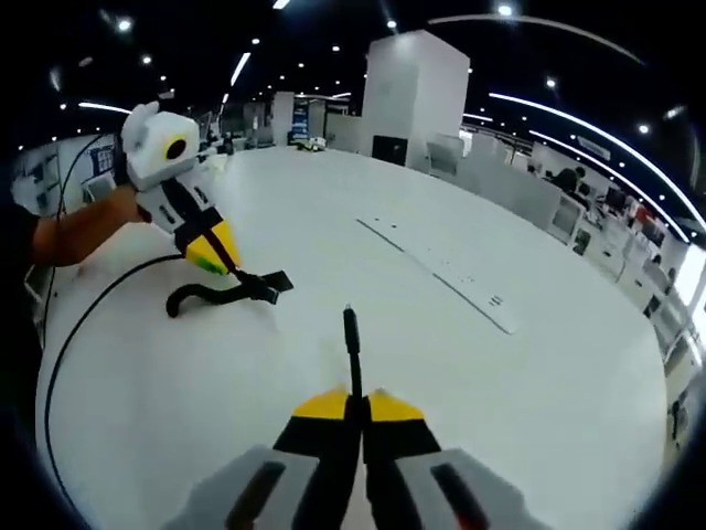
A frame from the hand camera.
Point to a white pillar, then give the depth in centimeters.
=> (408, 94), 206.6 centimetres
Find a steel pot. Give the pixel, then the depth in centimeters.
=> No steel pot in view, so I can't say.
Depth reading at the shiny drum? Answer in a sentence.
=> I can't see the shiny drum here.
